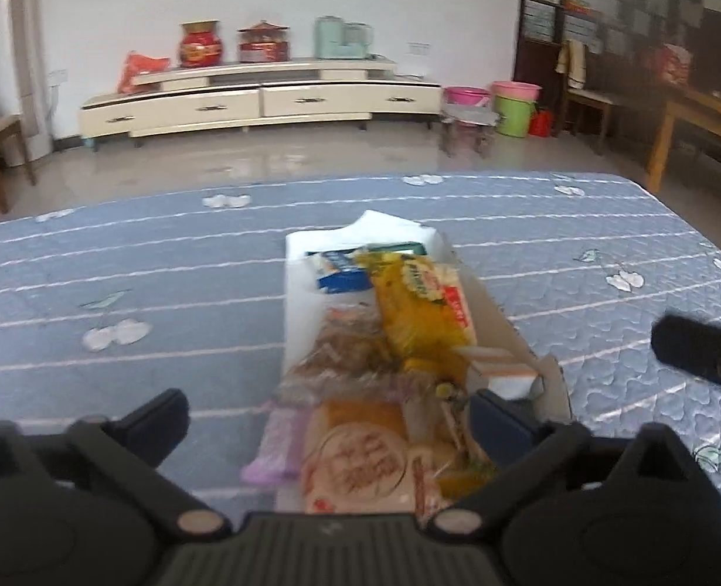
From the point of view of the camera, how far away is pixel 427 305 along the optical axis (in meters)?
0.314

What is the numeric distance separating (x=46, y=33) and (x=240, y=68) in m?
1.436

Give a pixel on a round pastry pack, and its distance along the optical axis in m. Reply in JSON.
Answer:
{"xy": [361, 464], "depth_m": 0.223}

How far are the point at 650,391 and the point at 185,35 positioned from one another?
2.904 m

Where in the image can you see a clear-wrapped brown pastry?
(343,348)

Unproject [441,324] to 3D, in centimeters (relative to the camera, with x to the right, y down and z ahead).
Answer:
(5.7, 2.2, 30.8)

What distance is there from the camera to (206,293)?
16.61 inches

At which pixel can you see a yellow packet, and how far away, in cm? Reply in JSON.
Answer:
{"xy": [419, 312], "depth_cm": 31.0}

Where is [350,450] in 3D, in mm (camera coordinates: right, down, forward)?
(-5, 86, 229)

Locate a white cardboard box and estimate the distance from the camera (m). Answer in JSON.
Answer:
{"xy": [298, 290], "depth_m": 0.434}

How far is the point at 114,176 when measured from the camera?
2.088 metres

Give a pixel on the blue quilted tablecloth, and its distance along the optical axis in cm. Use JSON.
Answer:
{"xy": [57, 284], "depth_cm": 41.9}

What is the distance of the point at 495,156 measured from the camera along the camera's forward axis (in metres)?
2.479

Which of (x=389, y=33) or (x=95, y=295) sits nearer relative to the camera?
(x=95, y=295)

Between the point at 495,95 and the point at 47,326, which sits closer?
the point at 47,326

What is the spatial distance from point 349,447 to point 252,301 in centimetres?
22.5

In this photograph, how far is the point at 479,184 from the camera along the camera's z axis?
2.257 ft

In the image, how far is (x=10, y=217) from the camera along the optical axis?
165.0 centimetres

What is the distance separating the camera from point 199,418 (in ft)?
0.984

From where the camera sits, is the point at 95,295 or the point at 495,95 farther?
the point at 495,95

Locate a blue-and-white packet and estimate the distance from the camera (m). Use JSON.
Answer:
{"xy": [340, 272], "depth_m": 0.429}

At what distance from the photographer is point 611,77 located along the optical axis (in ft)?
10.501

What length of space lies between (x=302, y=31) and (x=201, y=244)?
2585mm
